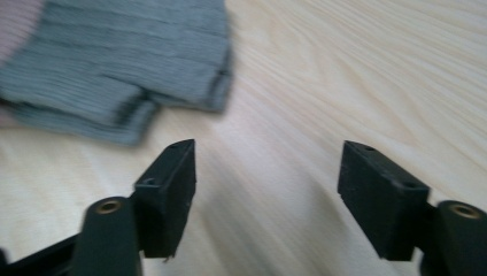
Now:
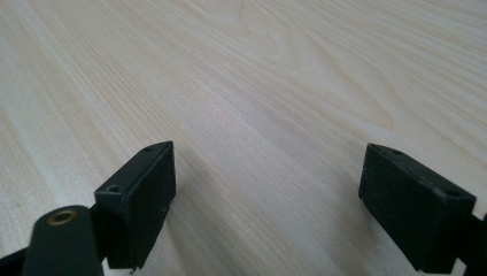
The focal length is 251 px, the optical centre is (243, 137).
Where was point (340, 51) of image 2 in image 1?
[366, 70]
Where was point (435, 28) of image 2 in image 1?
[458, 49]
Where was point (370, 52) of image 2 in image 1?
[394, 72]
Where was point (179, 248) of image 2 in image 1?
[222, 249]
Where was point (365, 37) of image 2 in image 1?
[390, 57]
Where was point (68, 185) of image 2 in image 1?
[121, 188]
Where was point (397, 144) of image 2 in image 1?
[421, 161]
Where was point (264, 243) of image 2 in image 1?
[298, 247]
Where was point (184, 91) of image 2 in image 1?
[221, 105]
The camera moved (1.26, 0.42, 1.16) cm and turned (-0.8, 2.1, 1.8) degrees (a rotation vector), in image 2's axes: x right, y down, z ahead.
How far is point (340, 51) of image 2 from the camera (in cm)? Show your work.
Match in image 1: (366, 70)
Lens distortion: small
Without the rotation = (366, 70) rotated by (0.8, -2.1, -1.8) degrees = (353, 64)
Parallax in x = 353 − 340 = 13 px
Pixels from centre = 353 − 243 = 110 px
Depth = (focal length × move right − pixels from centre × move ahead) / parallax = (251 × 1.26 − 110 × 1.16) / 13 = (316.26 − 127.6) / 13 = 188.66 / 13 = 14.5 cm
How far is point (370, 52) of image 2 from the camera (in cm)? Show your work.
Match in image 1: (394, 72)
Lens distortion: small
Without the rotation = (394, 72) rotated by (0.8, -2.1, -1.8) degrees = (380, 65)
Parallax in y = 65 − 52 = 13 px
Pixels from centre = 65 − 137 = -72 px
Depth = (focal length × move down − pixels from centre × move ahead) / parallax = (251 × 0.42 − (-72) × 1.16) / 13 = (105.42 − (-83.52)) / 13 = 188.94 / 13 = 14.5 cm
